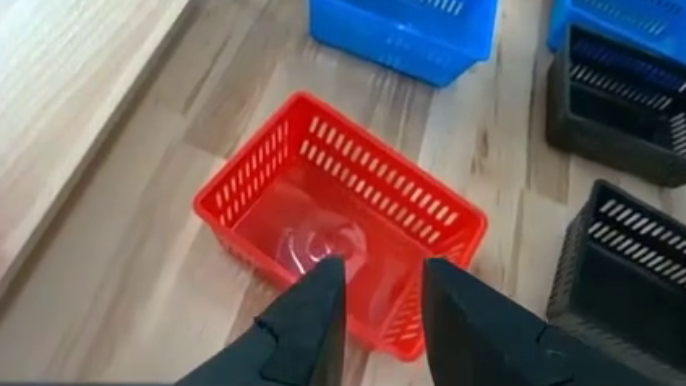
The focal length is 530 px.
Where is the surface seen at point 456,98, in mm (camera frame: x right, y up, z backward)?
(99, 83, -459)

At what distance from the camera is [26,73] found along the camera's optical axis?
1.051 ft

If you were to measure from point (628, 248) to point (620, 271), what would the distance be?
0.76 inches

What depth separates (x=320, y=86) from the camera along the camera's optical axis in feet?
1.40

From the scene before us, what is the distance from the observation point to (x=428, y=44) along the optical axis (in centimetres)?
41.2

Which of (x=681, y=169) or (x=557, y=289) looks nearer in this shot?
(x=557, y=289)

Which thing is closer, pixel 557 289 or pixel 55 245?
pixel 55 245

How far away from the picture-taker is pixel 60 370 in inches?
11.47

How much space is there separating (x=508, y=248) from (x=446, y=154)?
3.51 inches

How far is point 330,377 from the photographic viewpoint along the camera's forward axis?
0.08 metres

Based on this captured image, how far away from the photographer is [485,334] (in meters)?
0.07

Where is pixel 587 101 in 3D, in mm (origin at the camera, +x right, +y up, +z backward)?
(233, 87, -497)

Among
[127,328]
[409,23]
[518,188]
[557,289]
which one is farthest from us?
[409,23]

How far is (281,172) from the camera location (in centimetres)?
38.0

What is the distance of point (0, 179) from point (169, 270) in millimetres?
106

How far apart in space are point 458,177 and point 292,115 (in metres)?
0.15

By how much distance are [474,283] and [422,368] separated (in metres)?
0.27

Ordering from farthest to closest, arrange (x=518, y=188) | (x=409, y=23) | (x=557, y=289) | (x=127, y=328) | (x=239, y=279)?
(x=409, y=23) > (x=518, y=188) > (x=557, y=289) > (x=239, y=279) > (x=127, y=328)

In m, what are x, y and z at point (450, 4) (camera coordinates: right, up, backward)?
(0.100, 0.176, -0.488)

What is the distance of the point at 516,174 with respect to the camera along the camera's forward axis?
43.6 centimetres

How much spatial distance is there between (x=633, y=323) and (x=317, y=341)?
1.322 feet

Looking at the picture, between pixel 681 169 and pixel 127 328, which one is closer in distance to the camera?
pixel 127 328

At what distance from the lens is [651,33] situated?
56.6 cm
